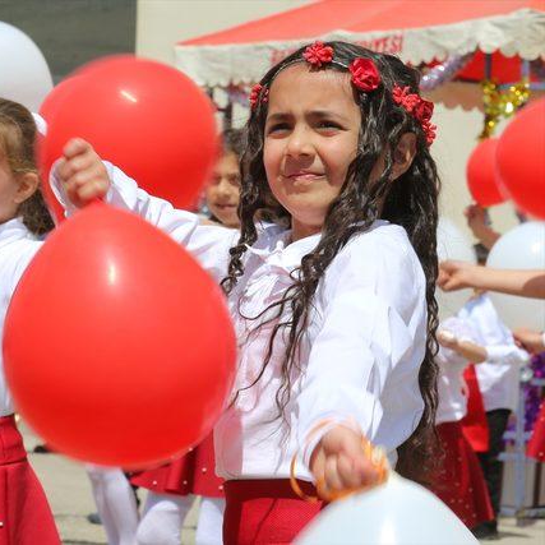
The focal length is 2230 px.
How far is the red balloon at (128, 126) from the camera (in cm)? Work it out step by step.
Endpoints: (41, 140), (219, 140)
Physical size ≈ 33.1 cm
Size in pixels = 219 - 41 = 178 px
Distance = focal length · physical size / size in pixels = 2230 · 33.1 / 178 = 414.7 cm
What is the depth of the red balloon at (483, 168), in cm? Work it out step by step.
Endpoints: (479, 142), (489, 207)
Physical size ≈ 34.1 cm
Size in pixels = √((489 - 479)² + (207 - 142)²) = 66 px
Distance = focal length · physical size / size in pixels = 2230 · 34.1 / 66 = 1152.2 cm
